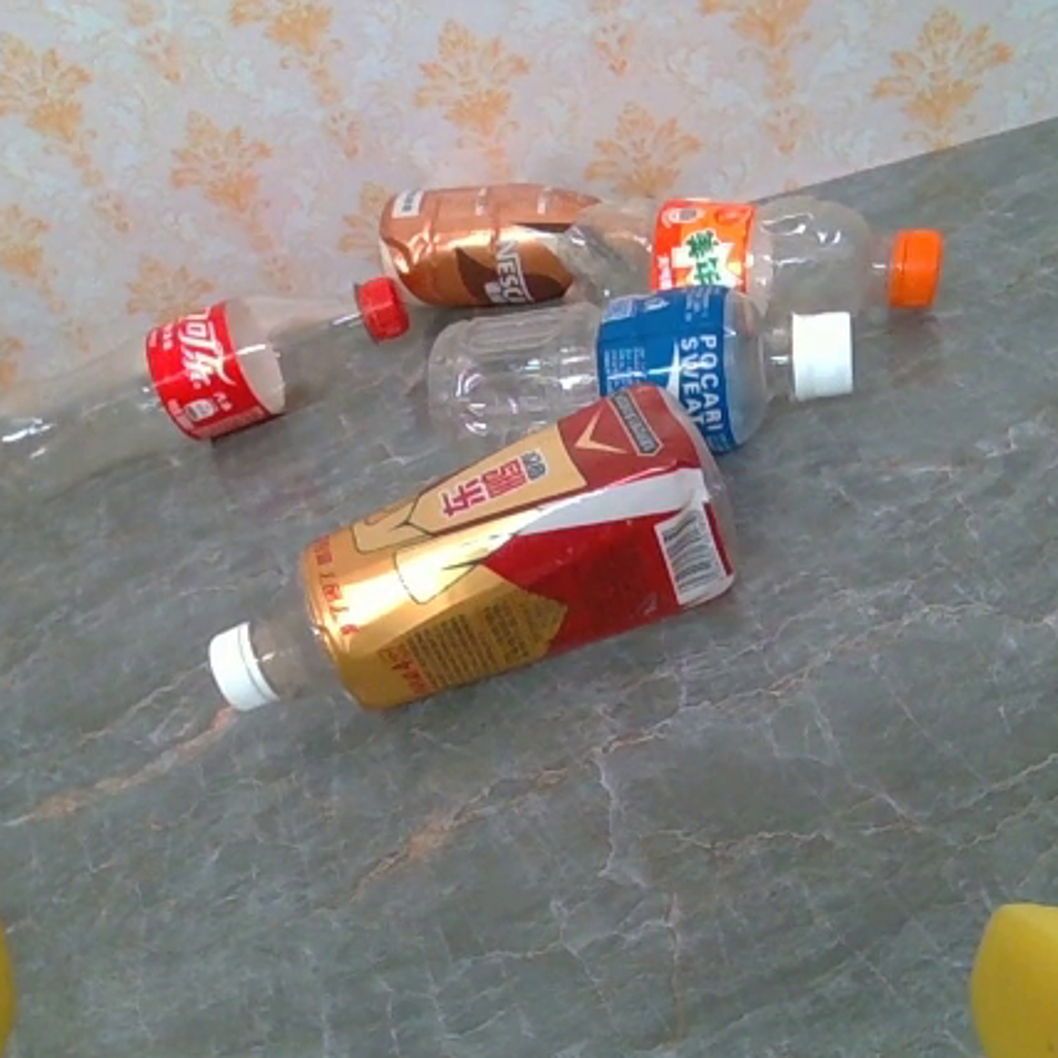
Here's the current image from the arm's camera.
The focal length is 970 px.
Prompt: Next: overall length of the gold-and-red bottle at (504, 571). Give it in meters.
Response: About 0.183 m

Prompt: For my lab report, what is the width of the gold-and-red bottle at (504, 571) in meters?
Response: About 0.068 m

Prompt: If I drew a straight line from the blue-labelled bottle at (677, 367) to the gold-and-red bottle at (504, 571), how long would it be in meters?
Response: About 0.103 m

